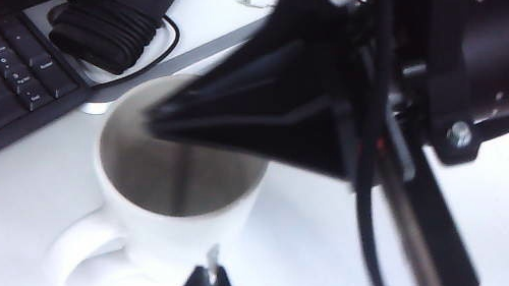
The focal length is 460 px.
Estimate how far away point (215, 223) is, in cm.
20.7
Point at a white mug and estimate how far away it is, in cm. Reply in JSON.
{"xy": [177, 184], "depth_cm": 28.1}
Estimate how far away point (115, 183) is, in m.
0.23
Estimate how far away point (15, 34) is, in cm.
37.0
